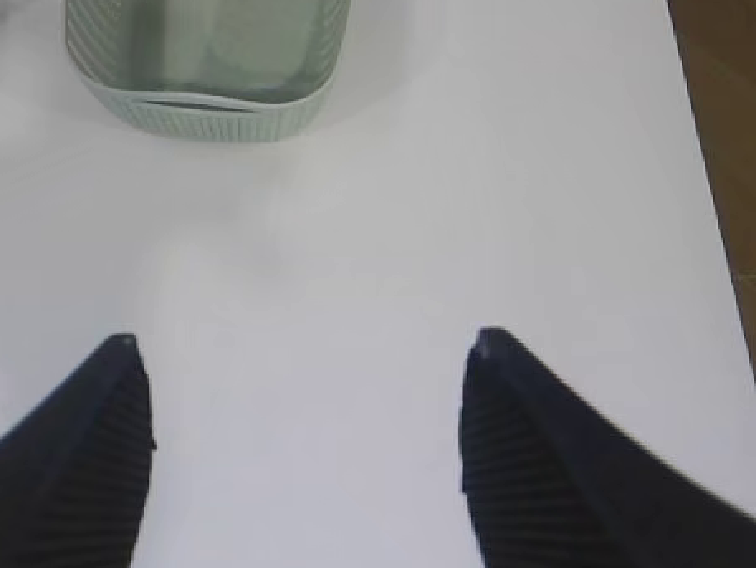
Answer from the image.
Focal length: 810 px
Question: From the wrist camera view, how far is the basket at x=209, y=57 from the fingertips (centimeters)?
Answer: Around 42 cm to the basket at x=209, y=57.

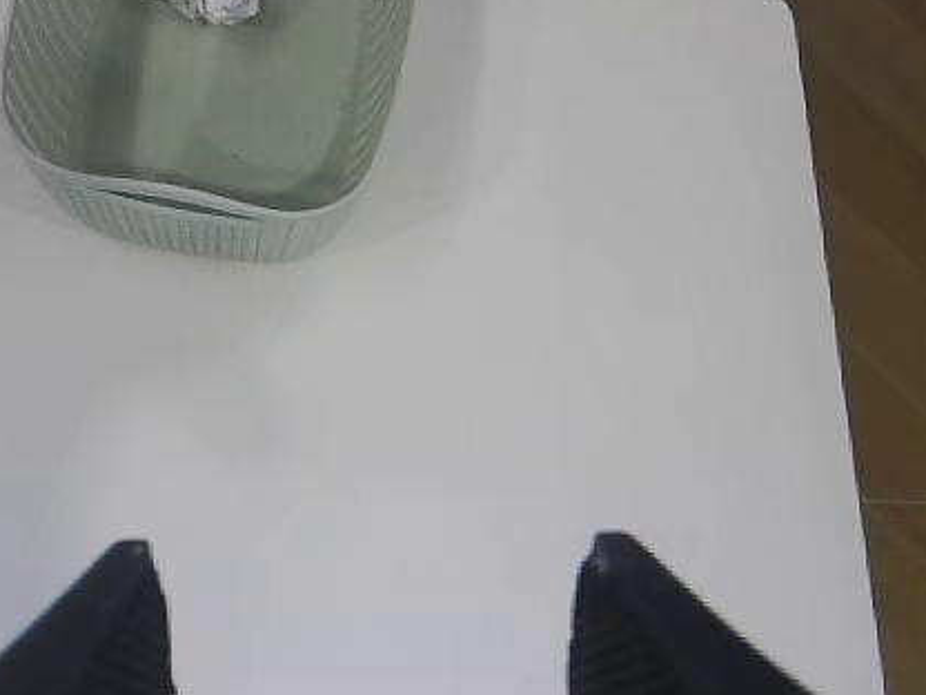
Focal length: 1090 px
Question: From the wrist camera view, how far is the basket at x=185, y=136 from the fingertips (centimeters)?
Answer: Around 43 cm to the basket at x=185, y=136.

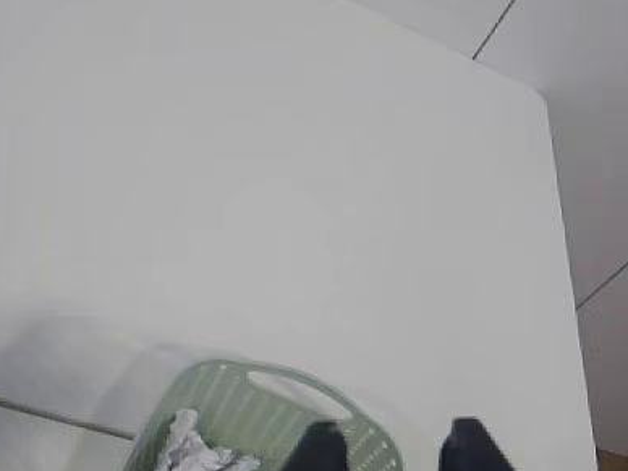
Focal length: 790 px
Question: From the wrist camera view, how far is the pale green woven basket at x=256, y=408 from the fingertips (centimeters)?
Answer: Around 38 cm to the pale green woven basket at x=256, y=408.

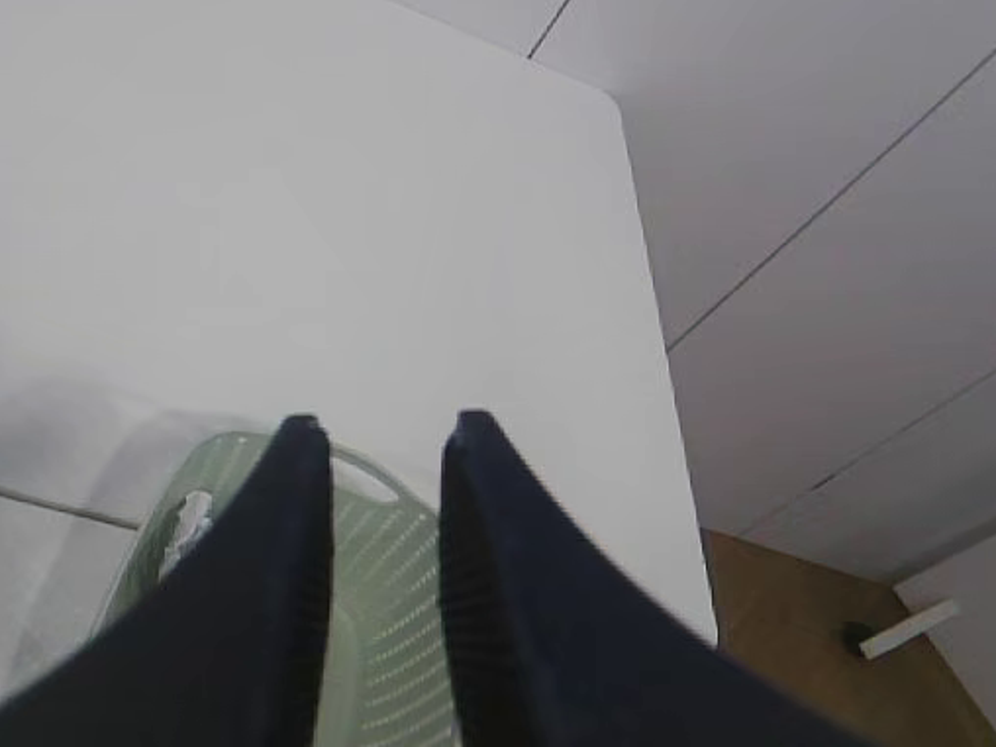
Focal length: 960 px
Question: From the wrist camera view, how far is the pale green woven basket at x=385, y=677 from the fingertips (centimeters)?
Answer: Around 41 cm to the pale green woven basket at x=385, y=677.

